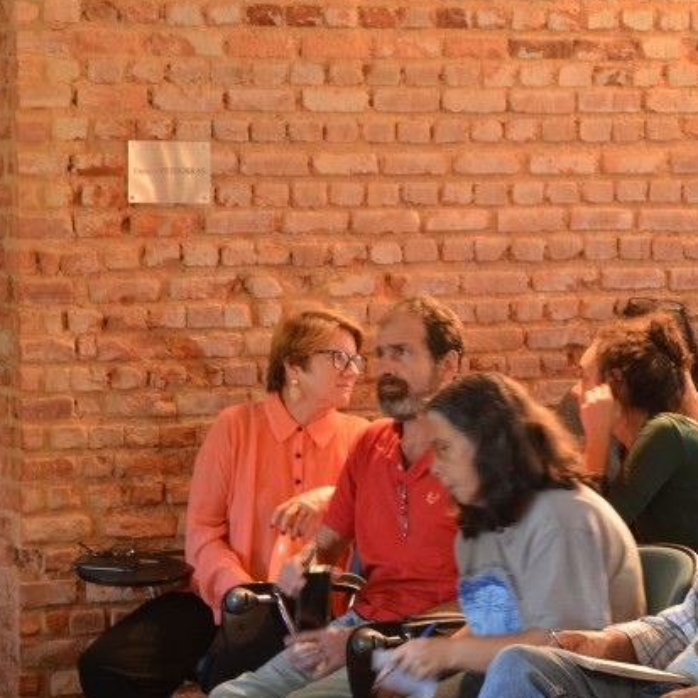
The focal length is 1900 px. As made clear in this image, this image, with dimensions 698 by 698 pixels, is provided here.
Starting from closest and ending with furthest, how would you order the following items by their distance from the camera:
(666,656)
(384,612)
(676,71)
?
(666,656) < (384,612) < (676,71)

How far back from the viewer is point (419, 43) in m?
5.53

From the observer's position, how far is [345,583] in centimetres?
466

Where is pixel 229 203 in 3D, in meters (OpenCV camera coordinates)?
(-0.34, -0.42, 5.42)

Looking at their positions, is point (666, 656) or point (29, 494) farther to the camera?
point (29, 494)

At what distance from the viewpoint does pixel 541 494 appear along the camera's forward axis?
400 centimetres

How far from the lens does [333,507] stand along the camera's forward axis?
4889mm

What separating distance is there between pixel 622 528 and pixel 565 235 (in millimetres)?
1861

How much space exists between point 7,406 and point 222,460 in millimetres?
671

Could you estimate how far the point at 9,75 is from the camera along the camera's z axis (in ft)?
17.3

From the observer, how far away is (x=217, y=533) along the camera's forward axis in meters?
5.16

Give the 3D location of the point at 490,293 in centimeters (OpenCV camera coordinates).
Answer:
(42, -17, 568)

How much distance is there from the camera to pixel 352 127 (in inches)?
217

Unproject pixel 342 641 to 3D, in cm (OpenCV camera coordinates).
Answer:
(-2, 70, 453)

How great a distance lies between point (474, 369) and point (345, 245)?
0.54m

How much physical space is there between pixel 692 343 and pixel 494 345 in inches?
24.9

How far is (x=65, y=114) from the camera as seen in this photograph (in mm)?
5257

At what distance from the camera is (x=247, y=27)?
5374mm

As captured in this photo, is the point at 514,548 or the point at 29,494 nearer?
the point at 514,548

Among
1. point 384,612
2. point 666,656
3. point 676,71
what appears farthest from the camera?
point 676,71

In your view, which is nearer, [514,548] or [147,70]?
[514,548]

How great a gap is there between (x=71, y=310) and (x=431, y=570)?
52.8 inches

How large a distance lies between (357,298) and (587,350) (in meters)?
0.68
